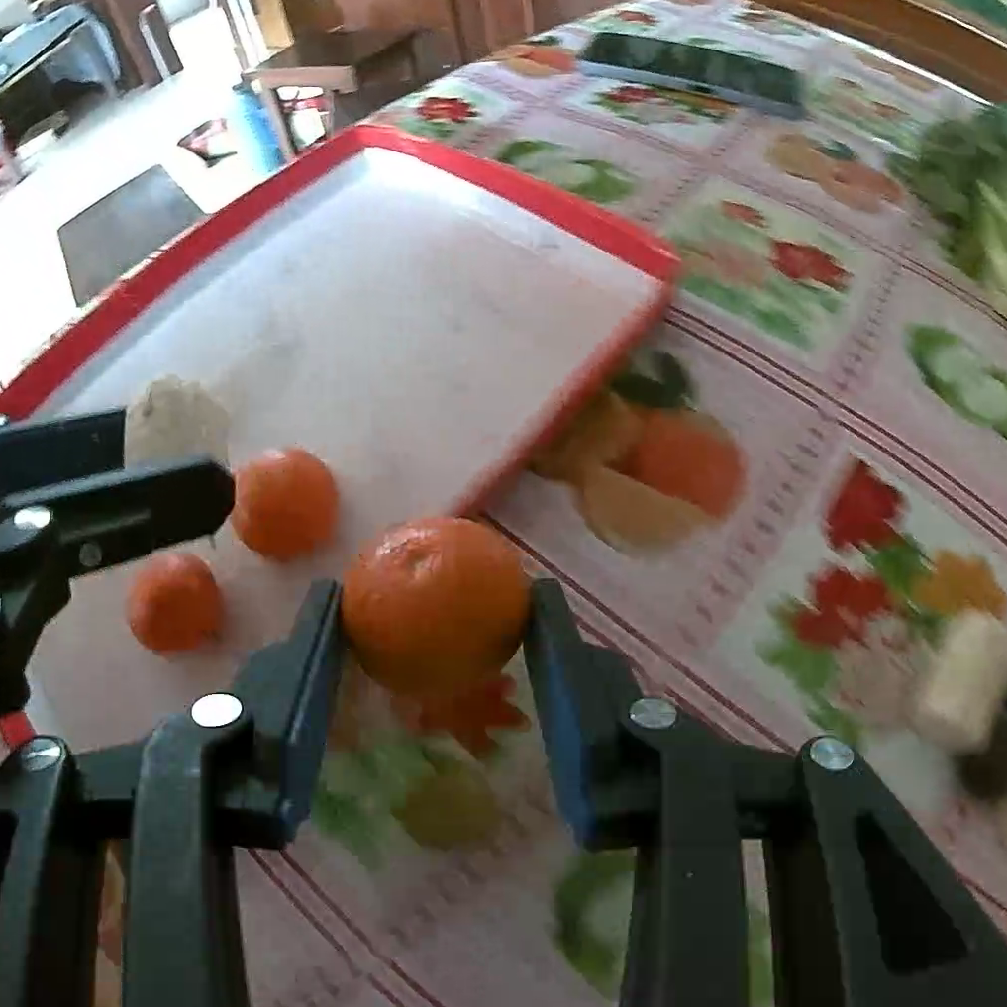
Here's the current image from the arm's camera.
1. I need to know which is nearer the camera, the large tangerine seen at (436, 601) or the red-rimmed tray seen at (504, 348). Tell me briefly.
Going with the large tangerine.
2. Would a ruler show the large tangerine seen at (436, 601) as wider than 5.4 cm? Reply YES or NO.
NO.
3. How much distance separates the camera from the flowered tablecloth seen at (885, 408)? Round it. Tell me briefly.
Maybe 19 cm.
